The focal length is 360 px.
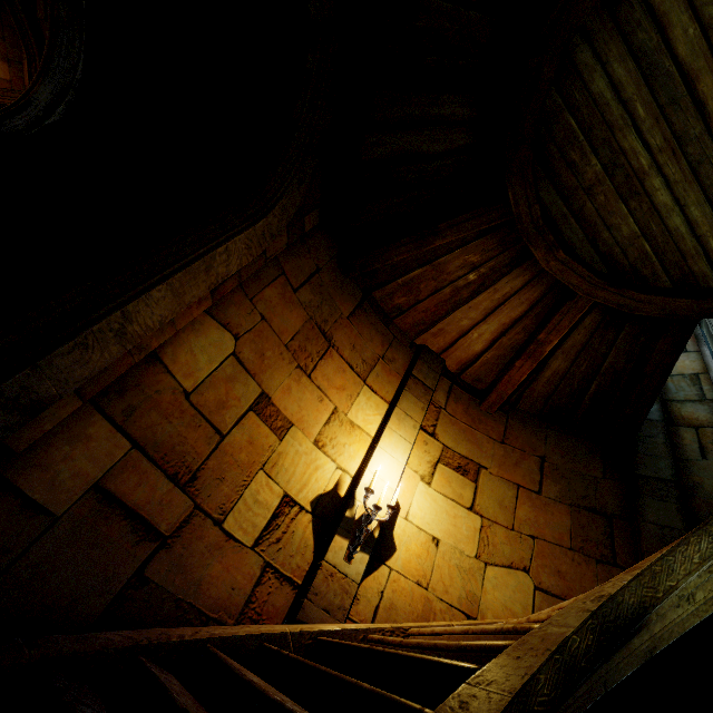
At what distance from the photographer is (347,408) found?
15.9 feet

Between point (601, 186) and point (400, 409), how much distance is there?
347 centimetres

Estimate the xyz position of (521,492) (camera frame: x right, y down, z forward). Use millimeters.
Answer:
(2377, 1960, 5121)

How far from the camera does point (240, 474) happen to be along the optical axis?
11.9ft

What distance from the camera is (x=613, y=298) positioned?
4.03 metres

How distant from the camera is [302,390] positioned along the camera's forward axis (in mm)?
4441

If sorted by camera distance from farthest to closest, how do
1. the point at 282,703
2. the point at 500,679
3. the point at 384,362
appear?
the point at 384,362 → the point at 282,703 → the point at 500,679

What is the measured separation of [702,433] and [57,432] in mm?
7894

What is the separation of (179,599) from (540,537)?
4.28 m

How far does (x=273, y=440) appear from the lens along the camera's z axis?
398cm

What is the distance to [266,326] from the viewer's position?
4191mm

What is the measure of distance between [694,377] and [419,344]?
4.78 metres

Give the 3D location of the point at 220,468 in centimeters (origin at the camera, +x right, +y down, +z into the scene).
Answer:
(-134, 110, 349)

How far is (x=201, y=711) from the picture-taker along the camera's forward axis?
1.97 m

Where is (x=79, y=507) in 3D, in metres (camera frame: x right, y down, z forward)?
(-2.03, 1.11, 2.61)

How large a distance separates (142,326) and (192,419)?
1.00 m

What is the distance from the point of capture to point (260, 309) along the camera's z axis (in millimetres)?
4125

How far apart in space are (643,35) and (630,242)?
5.78ft

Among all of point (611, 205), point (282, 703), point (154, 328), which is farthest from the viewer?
point (611, 205)

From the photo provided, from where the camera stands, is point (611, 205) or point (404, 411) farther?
point (404, 411)

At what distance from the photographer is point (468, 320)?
553 centimetres

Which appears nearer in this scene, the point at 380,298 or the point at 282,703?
the point at 282,703

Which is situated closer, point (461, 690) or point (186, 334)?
point (461, 690)
